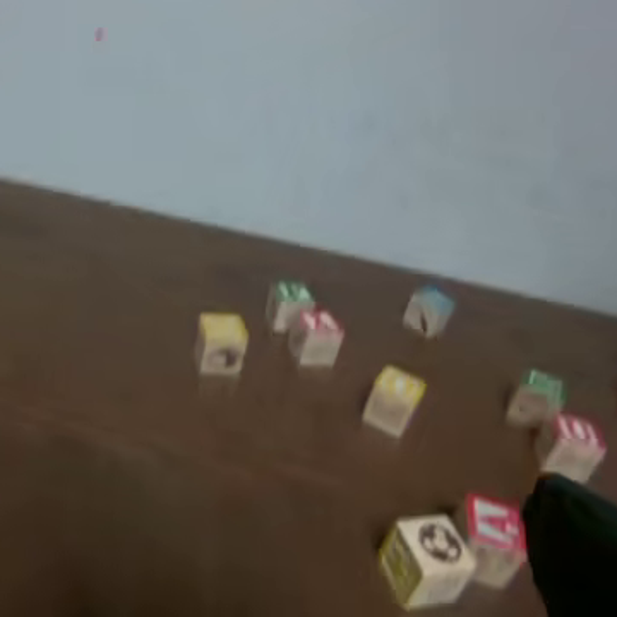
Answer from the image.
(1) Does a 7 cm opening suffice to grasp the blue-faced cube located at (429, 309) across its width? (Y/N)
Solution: Y
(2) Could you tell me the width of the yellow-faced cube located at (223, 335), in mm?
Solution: About 33 mm
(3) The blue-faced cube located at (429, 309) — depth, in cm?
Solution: About 49.2 cm
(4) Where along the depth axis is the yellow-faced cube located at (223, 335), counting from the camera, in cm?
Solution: About 38.1 cm
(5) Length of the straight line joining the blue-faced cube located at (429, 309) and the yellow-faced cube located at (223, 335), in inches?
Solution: About 8.2 in
